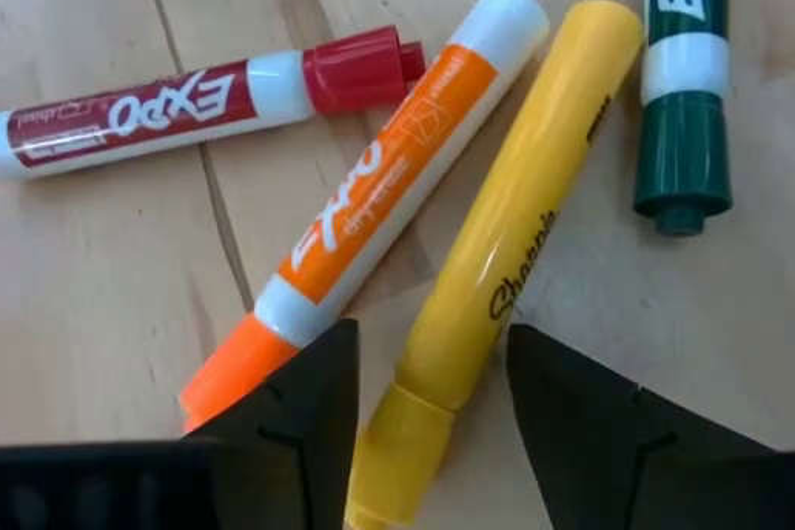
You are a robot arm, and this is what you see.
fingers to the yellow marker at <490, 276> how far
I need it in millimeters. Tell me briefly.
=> The yellow marker at <490, 276> is 21 millimeters away.
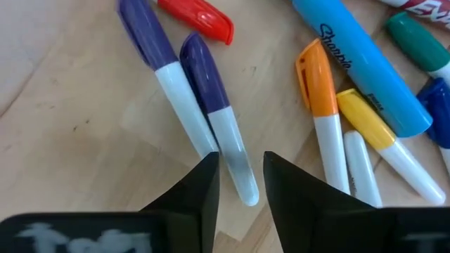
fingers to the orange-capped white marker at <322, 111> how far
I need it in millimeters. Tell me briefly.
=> The orange-capped white marker at <322, 111> is 46 millimeters away.
